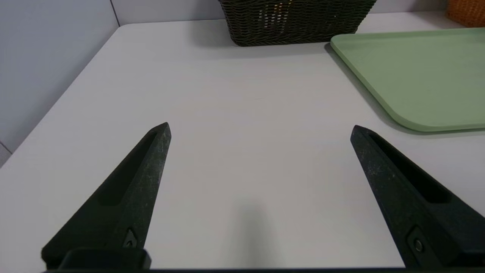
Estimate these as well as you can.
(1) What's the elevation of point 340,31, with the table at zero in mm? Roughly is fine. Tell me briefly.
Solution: Its height is 20 millimeters.
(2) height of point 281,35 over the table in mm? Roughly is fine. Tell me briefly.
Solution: Its height is 19 millimeters.
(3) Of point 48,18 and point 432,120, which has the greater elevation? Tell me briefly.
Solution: Point 48,18 is higher.
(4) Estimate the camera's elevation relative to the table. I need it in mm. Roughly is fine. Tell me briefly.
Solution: It's 183 millimeters up.
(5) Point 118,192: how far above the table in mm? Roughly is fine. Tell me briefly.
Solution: It's 118 millimeters up.
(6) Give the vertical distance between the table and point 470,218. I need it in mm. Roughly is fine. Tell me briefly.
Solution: It's 118 millimeters up.
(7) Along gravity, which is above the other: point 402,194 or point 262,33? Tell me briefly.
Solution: Point 402,194 is higher.
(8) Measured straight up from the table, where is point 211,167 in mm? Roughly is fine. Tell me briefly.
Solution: It's 0 millimeters up.
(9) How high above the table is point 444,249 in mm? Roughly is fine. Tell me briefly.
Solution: Its height is 115 millimeters.
